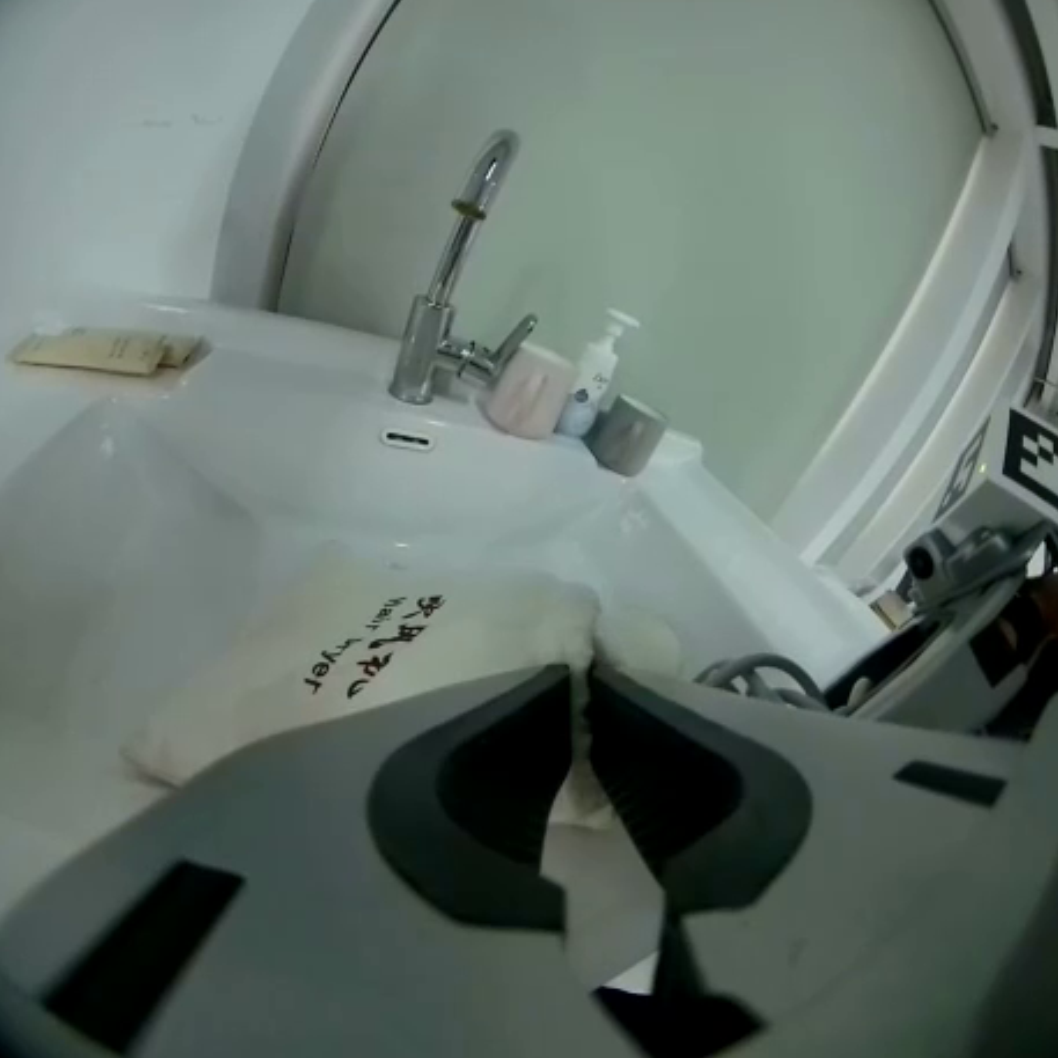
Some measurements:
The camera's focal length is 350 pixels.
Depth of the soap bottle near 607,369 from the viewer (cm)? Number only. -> 41.6
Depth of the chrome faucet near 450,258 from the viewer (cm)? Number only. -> 27.9
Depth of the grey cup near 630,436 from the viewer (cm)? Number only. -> 44.8
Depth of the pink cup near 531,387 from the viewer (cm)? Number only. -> 35.3
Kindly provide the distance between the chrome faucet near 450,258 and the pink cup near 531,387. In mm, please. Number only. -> 150
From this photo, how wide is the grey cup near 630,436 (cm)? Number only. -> 8.8
